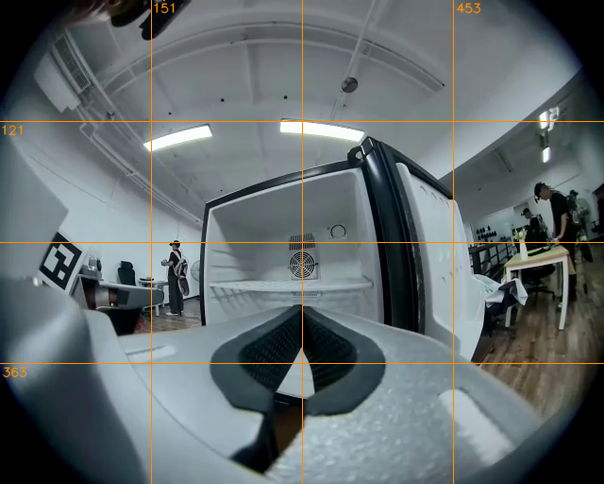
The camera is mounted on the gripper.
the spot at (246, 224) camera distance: 0.415 metres
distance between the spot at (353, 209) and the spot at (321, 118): 2.383 metres
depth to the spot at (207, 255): 0.308 metres
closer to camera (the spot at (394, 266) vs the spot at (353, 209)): The spot at (394, 266)
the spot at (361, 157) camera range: 0.217 metres
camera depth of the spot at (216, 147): 2.180 metres
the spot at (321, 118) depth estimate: 1.858 metres
